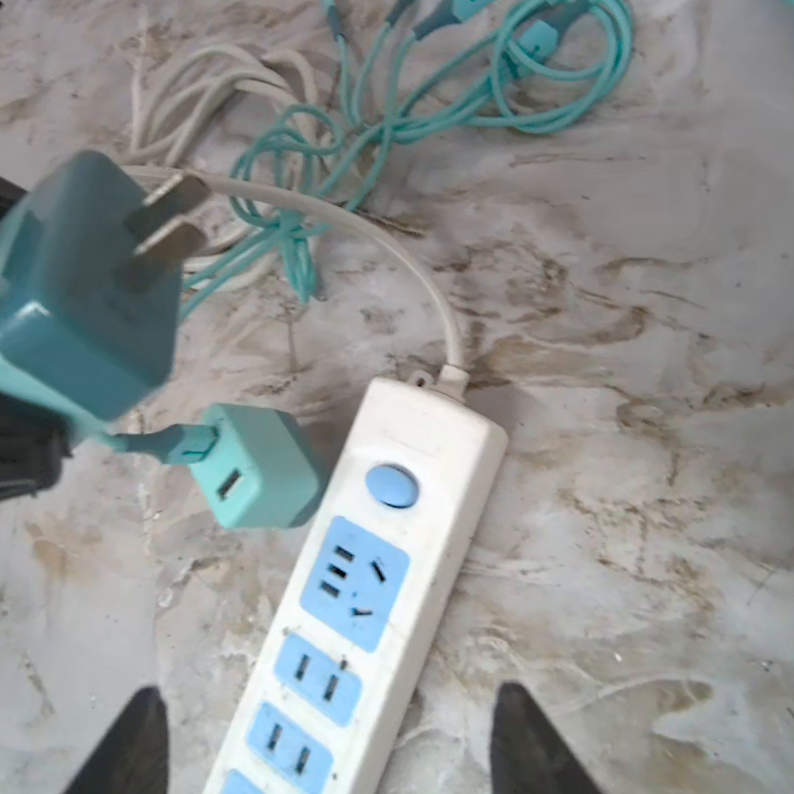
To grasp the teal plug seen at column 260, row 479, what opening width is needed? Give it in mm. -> Approx. 48mm
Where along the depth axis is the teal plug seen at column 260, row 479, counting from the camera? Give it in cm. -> Approx. 21.8cm
